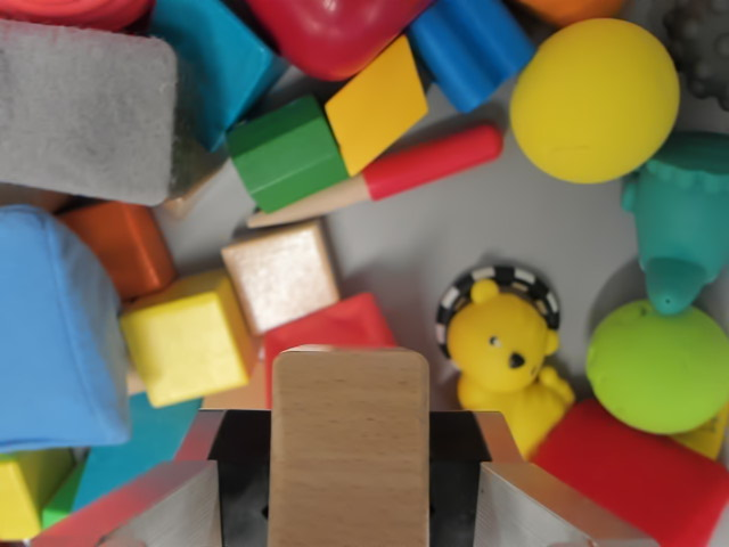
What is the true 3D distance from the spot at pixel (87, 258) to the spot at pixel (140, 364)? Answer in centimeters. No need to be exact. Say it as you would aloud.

six centimetres

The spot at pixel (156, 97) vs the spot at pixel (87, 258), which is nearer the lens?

the spot at pixel (156, 97)

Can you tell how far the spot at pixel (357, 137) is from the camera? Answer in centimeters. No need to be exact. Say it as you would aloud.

twenty-three centimetres

